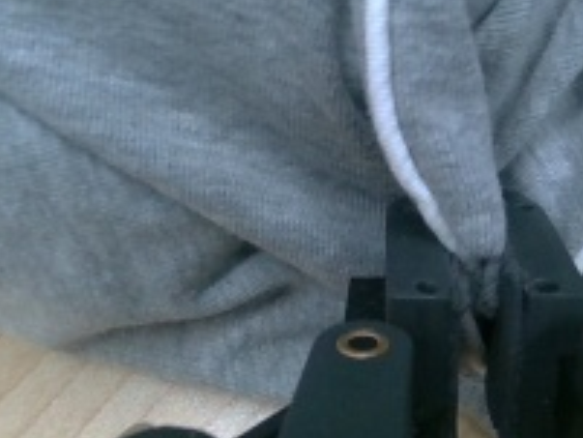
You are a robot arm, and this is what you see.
What is the Euclidean distance between the point at (549,201) and the point at (387,4)? Give it in millimeters. 43
how far away is the point at (549,201) from the camera in this shot
Give it in millimeters. 96
Give the 3D distance separating the point at (306,216) and the point at (480,271). Give it in millimeters. 26
Which is further off, the point at (143,274) or the point at (326,343)? point at (143,274)
The point at (552,79) is how far from the point at (326,343)? Give it in millimeters. 52
